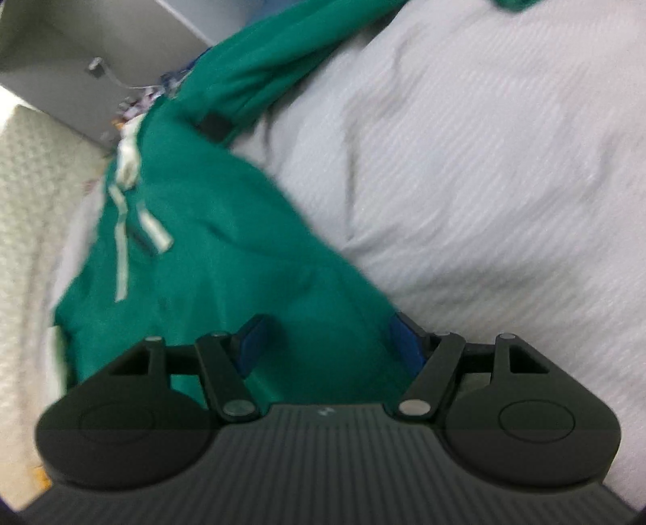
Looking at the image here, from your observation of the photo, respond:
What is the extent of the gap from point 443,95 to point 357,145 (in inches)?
2.56

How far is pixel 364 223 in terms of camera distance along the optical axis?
16.6cm

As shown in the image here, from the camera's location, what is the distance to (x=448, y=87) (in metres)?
0.16

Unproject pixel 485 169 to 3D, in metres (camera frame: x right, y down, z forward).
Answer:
(0.082, -0.043, 0.135)

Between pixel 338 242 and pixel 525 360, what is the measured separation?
119 millimetres

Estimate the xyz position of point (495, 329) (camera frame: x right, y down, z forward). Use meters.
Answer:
(0.076, 0.035, 0.117)

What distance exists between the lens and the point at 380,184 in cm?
16.7

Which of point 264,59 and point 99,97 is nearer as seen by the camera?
point 264,59

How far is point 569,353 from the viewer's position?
0.09 metres

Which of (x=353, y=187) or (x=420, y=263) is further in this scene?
(x=353, y=187)

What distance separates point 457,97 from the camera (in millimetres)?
154

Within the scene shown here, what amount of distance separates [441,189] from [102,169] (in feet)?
4.02

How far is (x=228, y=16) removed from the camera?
102.4 cm

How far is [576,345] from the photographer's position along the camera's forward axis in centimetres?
9.1

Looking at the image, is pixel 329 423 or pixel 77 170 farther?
pixel 77 170

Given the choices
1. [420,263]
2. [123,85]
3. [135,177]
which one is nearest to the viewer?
[420,263]

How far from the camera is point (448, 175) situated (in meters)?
0.15

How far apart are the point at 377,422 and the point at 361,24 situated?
1.015 feet

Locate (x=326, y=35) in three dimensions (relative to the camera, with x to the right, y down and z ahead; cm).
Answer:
(0.0, -20.2, 22.6)

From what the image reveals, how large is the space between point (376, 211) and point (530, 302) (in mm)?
95

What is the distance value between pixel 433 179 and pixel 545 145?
6.8cm

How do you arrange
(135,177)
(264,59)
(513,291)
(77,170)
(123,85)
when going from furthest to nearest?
1. (123,85)
2. (77,170)
3. (135,177)
4. (264,59)
5. (513,291)

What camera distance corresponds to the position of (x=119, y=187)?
44.8cm
